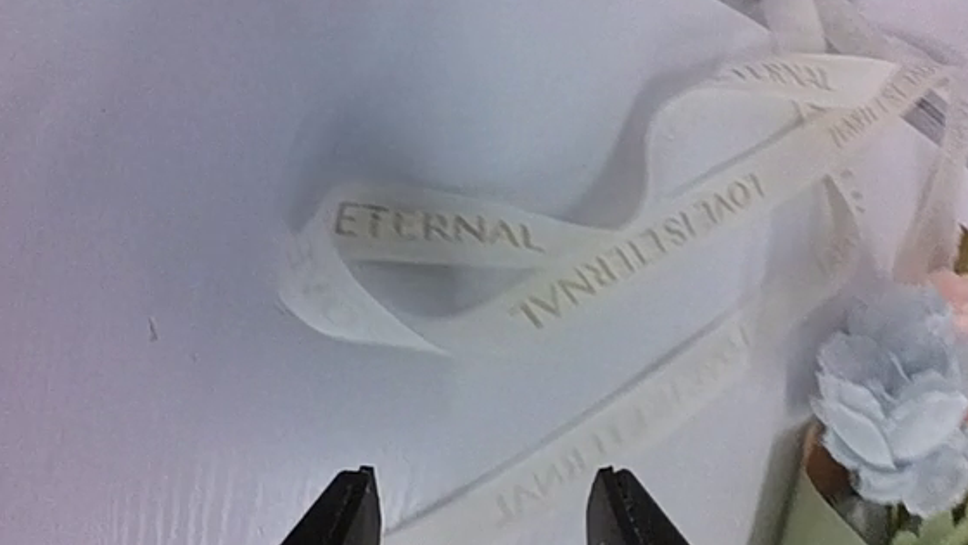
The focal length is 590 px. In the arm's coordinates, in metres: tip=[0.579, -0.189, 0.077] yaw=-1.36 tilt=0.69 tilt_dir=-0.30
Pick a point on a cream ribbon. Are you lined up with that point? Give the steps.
Cream ribbon: pixel (849, 92)
Going straight down, the gripper lands at: (402, 411)
Error right in the picture ≈ 0.201 m
Error up in the picture ≈ 0.119 m
Picture right, in the arm's axes = (cos(yaw), sin(yaw)) = (cos(-1.36), sin(-1.36)) = (0.209, -0.978)
Picture up, in the arm's axes = (-sin(yaw), cos(yaw)) = (0.978, 0.209)
Move = error right * picture right + error up * picture up = 0.201 * (0.209, -0.978) + 0.119 * (0.978, 0.209) = (0.158, -0.172) m
Goal = tip + move = (0.579, -0.189) + (0.158, -0.172) = (0.737, -0.361) m
Distance to move = sqrt(0.158^2 + (-0.172)^2) = 0.234 m
Lined up (within 0.02 m)? 0.234 >= 0.02, so no
